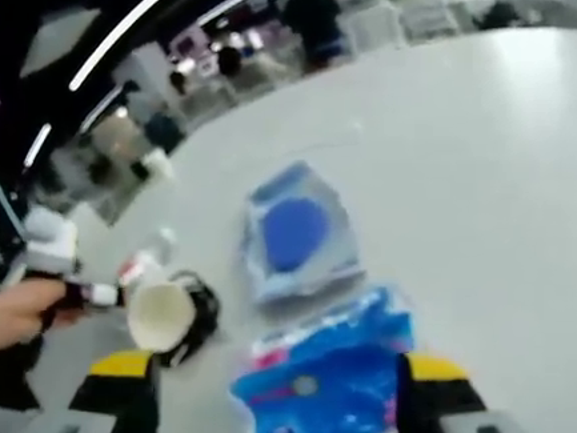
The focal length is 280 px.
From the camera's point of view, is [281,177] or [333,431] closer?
[333,431]

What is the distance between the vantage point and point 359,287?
237 millimetres

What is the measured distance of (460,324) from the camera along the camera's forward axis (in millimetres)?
167

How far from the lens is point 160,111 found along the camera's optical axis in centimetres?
327.9

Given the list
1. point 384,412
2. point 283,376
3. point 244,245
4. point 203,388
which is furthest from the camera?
point 244,245

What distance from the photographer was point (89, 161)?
4304 millimetres

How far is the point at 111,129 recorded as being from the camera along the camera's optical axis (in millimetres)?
4353

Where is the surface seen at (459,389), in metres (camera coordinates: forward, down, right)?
(0.070, 0.057, 0.059)

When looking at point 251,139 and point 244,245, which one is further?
point 251,139

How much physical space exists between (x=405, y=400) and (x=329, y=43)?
2.782m

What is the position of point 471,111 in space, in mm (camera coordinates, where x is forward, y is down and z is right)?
(355, -168, 287)

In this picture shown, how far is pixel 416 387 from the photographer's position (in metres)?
0.077

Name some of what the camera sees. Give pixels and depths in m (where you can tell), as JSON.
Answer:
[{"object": "tipped cup", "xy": [157, 313], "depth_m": 0.250}, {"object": "cable", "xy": [200, 305]}, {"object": "blue packet", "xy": [327, 379], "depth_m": 0.170}, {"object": "blue pouch", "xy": [293, 239], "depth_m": 0.307}]

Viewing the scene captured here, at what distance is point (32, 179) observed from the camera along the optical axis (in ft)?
11.593

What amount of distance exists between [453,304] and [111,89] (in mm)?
5959

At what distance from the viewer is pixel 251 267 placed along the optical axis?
30.7cm

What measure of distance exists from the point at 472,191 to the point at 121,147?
5571mm

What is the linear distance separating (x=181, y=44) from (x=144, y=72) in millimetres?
2238
